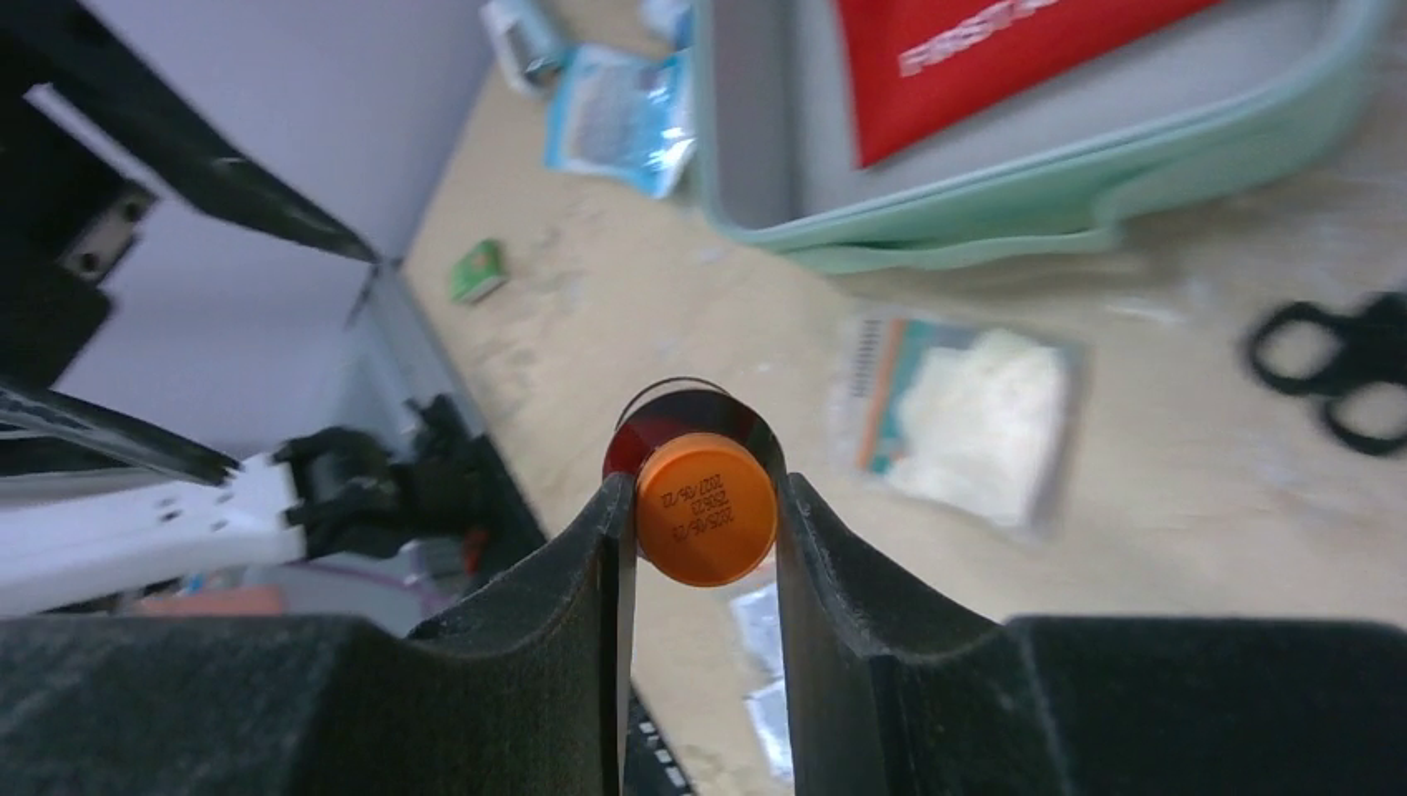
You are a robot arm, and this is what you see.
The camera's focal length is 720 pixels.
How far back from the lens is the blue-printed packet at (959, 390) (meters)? 0.342 m
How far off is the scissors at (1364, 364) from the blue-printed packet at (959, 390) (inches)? 5.7 in
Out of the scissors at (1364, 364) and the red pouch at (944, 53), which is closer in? The scissors
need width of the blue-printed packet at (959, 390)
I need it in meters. 0.120 m
